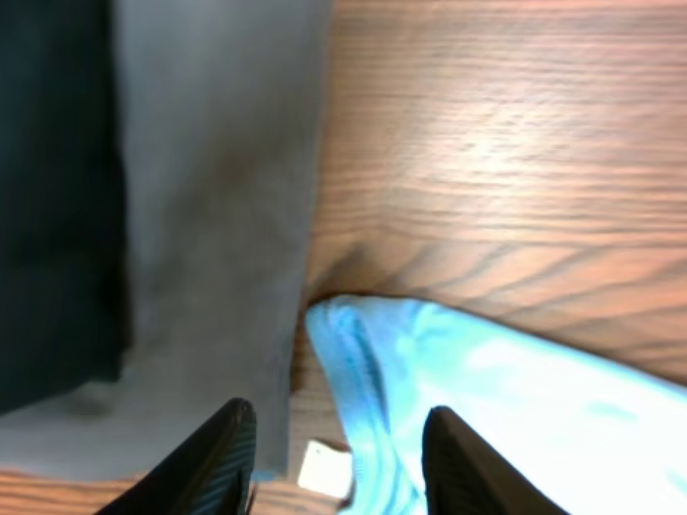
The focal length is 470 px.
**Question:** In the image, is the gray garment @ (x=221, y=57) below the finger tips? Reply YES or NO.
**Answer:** NO.

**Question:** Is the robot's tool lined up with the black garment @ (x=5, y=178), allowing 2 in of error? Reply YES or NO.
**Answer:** NO

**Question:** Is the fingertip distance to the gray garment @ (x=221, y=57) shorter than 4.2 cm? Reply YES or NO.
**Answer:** NO

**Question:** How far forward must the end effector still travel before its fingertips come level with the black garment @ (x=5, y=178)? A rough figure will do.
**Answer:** 3 cm from the fingertips.

